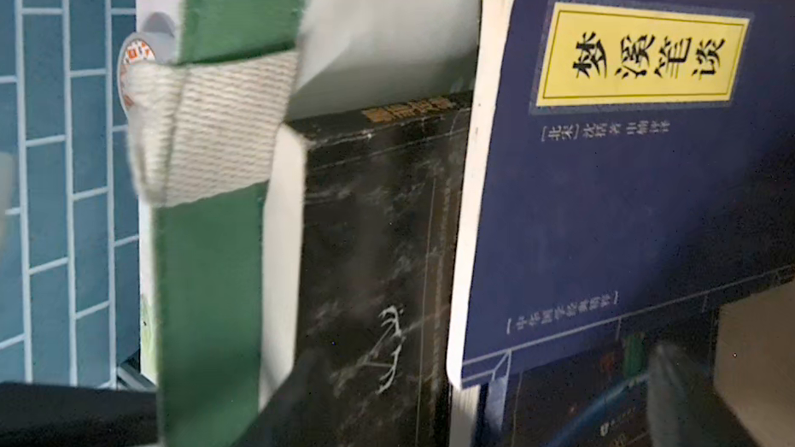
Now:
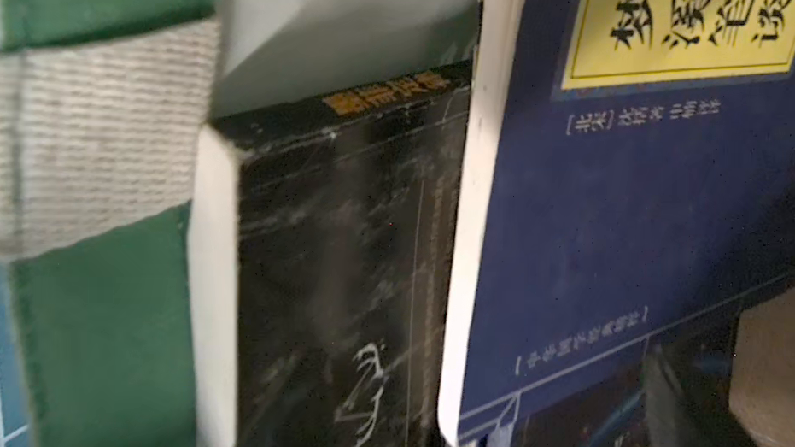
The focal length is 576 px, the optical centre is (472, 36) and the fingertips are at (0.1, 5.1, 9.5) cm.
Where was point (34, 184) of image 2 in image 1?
[178, 155]
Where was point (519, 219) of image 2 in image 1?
[506, 206]
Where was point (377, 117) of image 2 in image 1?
[401, 125]
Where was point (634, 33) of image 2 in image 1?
[591, 66]
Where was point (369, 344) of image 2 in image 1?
[391, 306]
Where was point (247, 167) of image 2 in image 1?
[311, 152]
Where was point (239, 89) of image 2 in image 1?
[305, 100]
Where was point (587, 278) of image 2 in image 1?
[563, 260]
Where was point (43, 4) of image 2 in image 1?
[202, 36]
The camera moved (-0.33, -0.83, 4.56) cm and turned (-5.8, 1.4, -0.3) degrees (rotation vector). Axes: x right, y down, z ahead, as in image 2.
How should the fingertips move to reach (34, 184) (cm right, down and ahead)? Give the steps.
Match in image 1: (178, 155)
Lens distortion: small
Without the rotation = (178, 155) rotated by (5.8, -1.4, 0.3) degrees = (164, 95)
Disparity in x = 164 - 34 = 130 px
Pixels from centre = 164 - 472 = -308 px
Depth = (focal length · move right - pixels from centre · move ahead) / disparity = (576 · (-0.33) - (-308) · 4.56) / 130 = (-190.08 - (-1404.48)) / 130 = 1214.4 / 130 = 9.3 cm
Right of the camera ≈ -7.1 cm
Down from the camera ≈ 2.2 cm
From the fingertips = (right, down, depth) - fingertips = (-7.1, 2.2, 9.3) - (0.1, 5.1, 9.5) = (-7.2, -2.9, -0.2) cm
Between the fingers? no
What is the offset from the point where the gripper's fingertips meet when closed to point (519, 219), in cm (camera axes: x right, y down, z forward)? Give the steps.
Match in image 1: (506, 206)
Lens distortion: small
Without the rotation = (506, 206) rotated by (5.8, -1.4, 0.3) degrees = (491, 144)
Disparity in y = 144 - 219 = -75 px
Pixels from centre = 144 - 36 = 108 px
Depth = (focal length · move down - pixels from centre · move ahead) / disparity = (576 · (-0.83) - 108 · 4.56) / (-75) = (-478.08 - 492.48) / (-75) = -970.56 / (-75) = 12.9 cm
Right of the camera ≈ 1.1 cm
Down from the camera ≈ 3.8 cm
From the fingertips = (right, down, depth) - fingertips = (1.1, 3.8, 12.9) - (0.1, 5.1, 9.5) = (1.0, -1.3, 3.4) cm
Between the fingers? no
